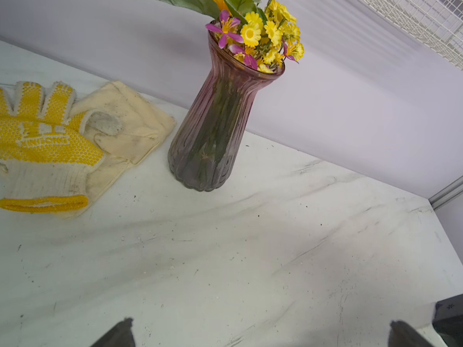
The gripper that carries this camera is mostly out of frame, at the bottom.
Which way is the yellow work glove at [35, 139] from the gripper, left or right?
The answer is left.
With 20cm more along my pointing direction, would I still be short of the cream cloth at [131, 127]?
yes
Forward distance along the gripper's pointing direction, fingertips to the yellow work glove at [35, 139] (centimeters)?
24.8cm in the pointing direction.
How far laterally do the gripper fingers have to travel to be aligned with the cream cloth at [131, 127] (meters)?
Probably 0.215m left.
